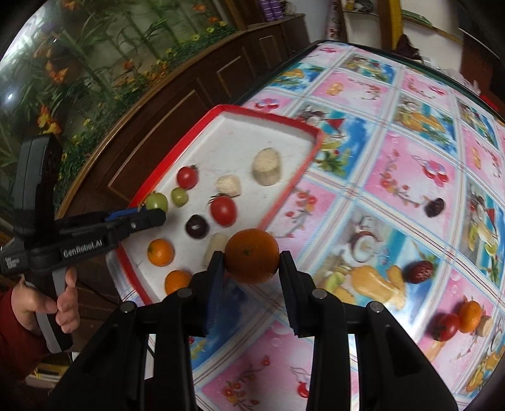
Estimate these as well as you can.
Would the lens need a shorter focus distance for the tomato at (223,209) than for the orange fruit at (251,253)? -> no
In a depth visualization where nearer surfaces are drawn brighter, which would appear darker, the tomato at (223,209) or the orange fruit at (251,253)? -> the tomato
